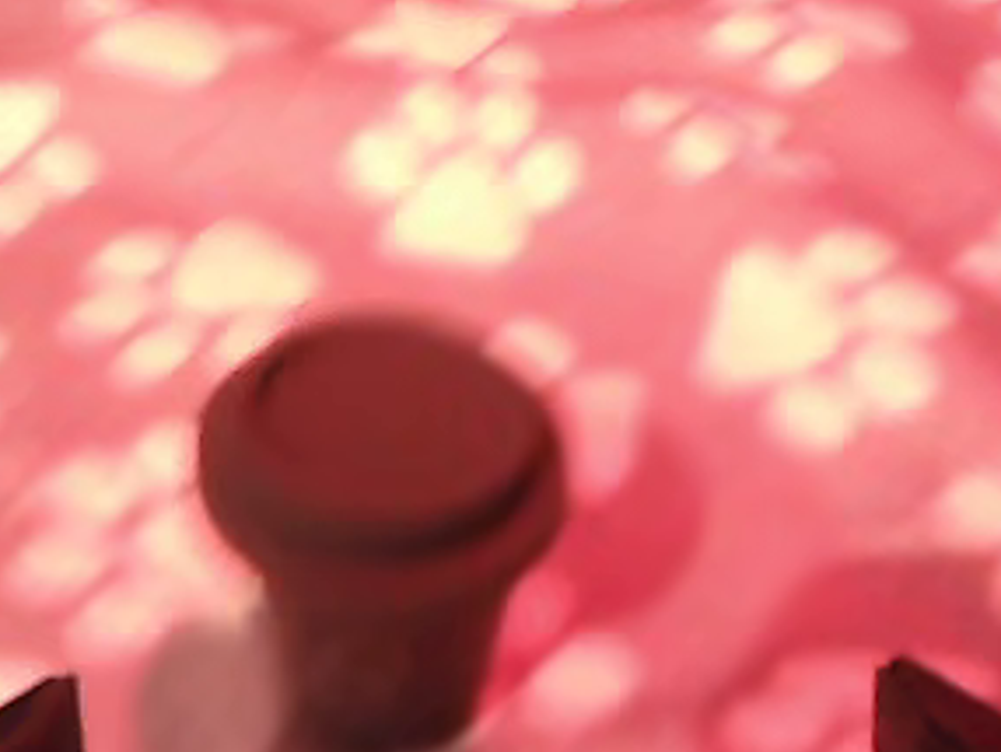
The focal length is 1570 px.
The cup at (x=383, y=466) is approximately 3.0 centimeters in width.
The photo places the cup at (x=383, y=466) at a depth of 14.2 centimeters.
